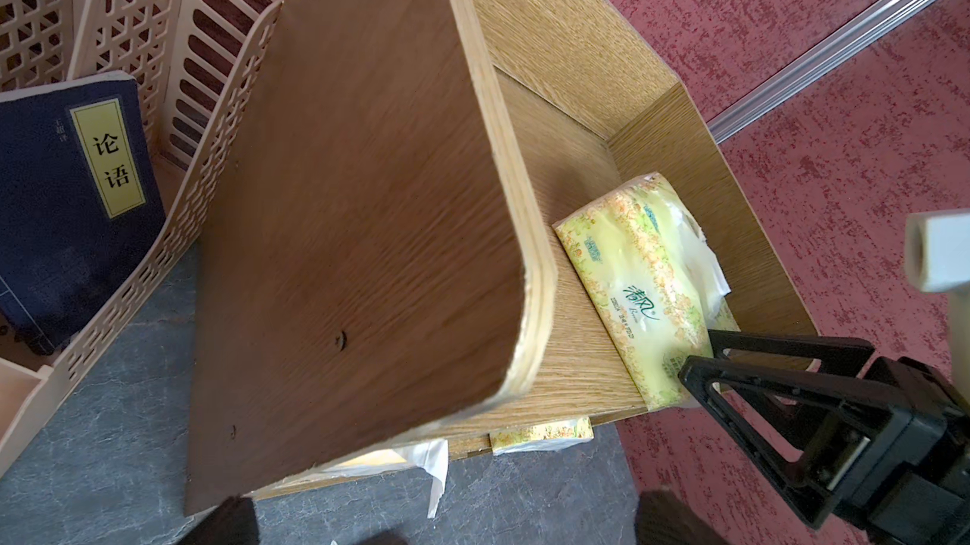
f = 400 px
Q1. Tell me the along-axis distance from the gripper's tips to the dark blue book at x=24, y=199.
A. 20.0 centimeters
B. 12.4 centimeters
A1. A

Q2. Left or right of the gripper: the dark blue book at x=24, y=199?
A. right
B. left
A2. B

